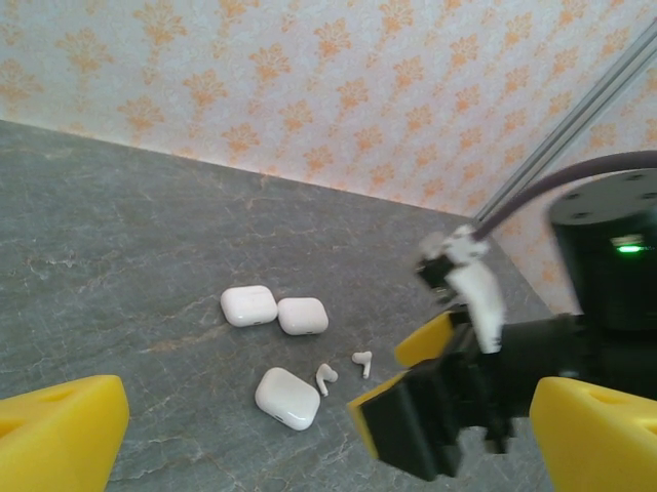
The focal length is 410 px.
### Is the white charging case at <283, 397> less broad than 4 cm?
No

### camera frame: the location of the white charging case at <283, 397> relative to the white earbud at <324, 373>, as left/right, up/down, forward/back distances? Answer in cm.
Left 3.8 cm, then down 0.6 cm, then back 5.1 cm

